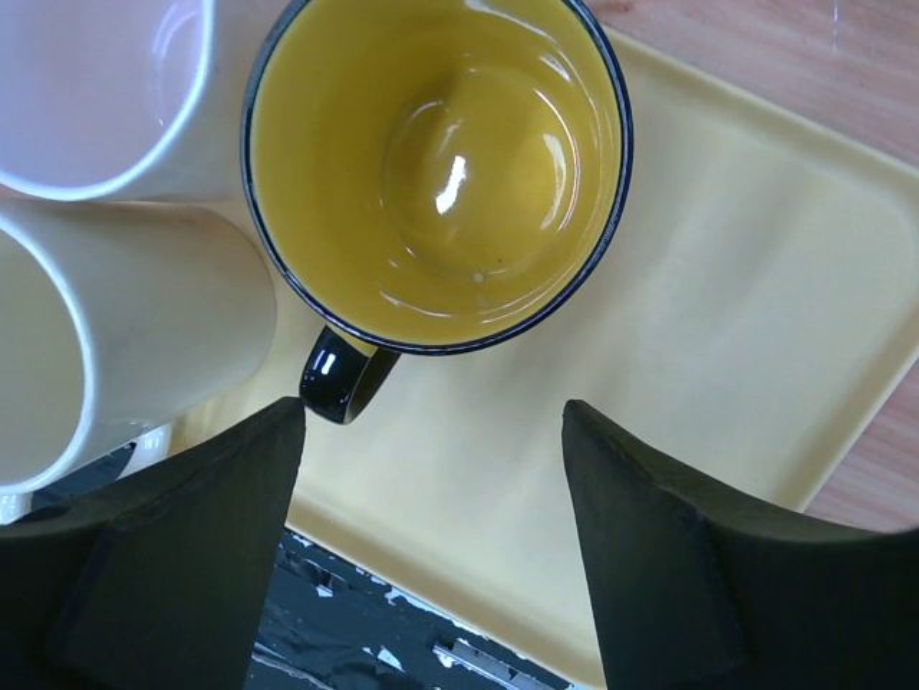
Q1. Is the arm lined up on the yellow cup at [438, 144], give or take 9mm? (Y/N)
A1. N

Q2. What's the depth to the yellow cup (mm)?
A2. about 197mm

